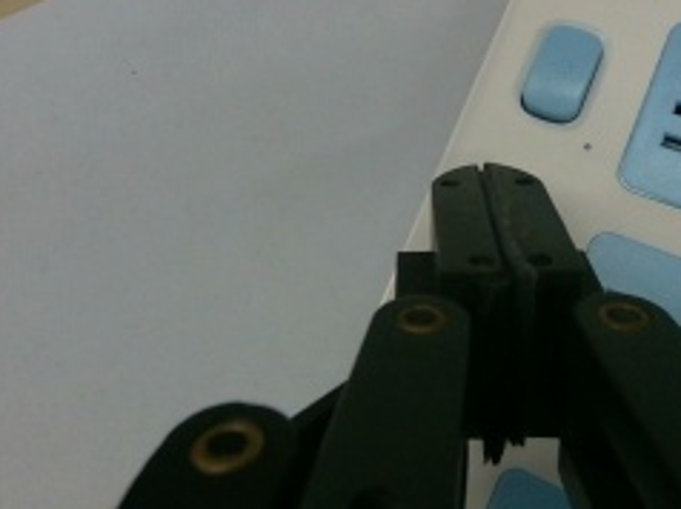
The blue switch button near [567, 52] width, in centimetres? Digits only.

1.1

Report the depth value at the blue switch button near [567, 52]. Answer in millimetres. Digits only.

116

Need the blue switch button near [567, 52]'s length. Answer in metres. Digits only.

0.019

